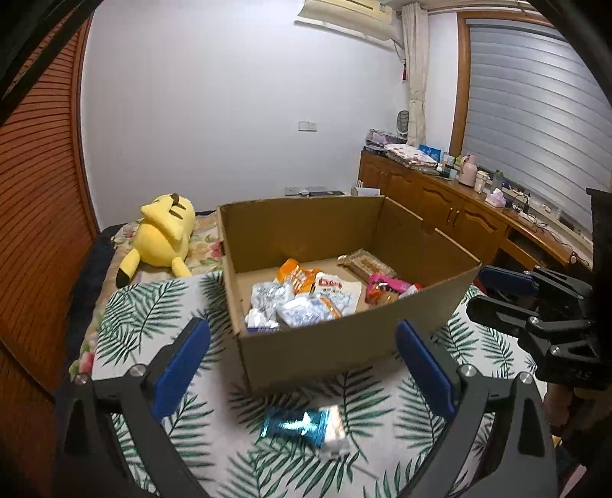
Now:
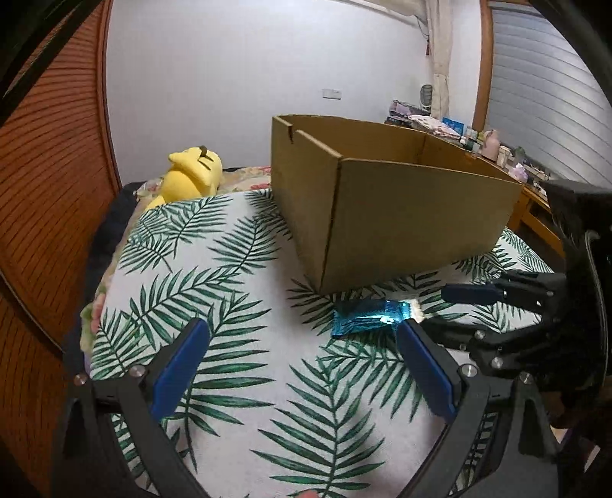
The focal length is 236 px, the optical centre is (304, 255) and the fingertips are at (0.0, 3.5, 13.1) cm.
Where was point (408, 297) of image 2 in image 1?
[331, 402]
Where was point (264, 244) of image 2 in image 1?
[212, 344]
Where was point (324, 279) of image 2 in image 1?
[253, 392]
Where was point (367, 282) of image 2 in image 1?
[295, 387]
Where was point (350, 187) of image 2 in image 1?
[252, 352]
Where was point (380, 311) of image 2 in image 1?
[300, 421]
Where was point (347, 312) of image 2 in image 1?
[273, 418]
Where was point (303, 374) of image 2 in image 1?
[237, 462]
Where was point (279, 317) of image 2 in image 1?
[220, 416]
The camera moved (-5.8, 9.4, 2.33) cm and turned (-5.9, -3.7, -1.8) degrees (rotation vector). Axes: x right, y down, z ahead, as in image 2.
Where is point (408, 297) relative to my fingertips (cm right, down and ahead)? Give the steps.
Match in image 1: (331, 402)
Lens distortion: too large to triangulate
Estimated depth ~ 21.4 cm
Right of the camera ~ 10.2 cm
Down from the camera ~ 4.1 cm
Offset = (right, down, depth) - fingertips = (10.2, 4.1, 21.4) - (0.0, 3.5, 13.1) = (10.2, 0.6, 8.3) cm
Would closing now pinch that exact spot? no
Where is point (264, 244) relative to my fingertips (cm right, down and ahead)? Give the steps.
Match in image 1: (212, 344)
Lens distortion: too large to triangulate
Estimated depth ~ 26.4 cm
Right of the camera = (x - centre x) * depth / focal length = (264 - 304) * 26.4 / 236 = -4.5 cm
Down from the camera = (y - centre y) * depth / focal length = (244 - 255) * 26.4 / 236 = -1.2 cm
Offset = (right, down, depth) - fingertips = (-4.5, -1.2, 26.4) - (0.0, 3.5, 13.1) = (-4.5, -4.7, 13.3) cm
Would closing now pinch that exact spot? no
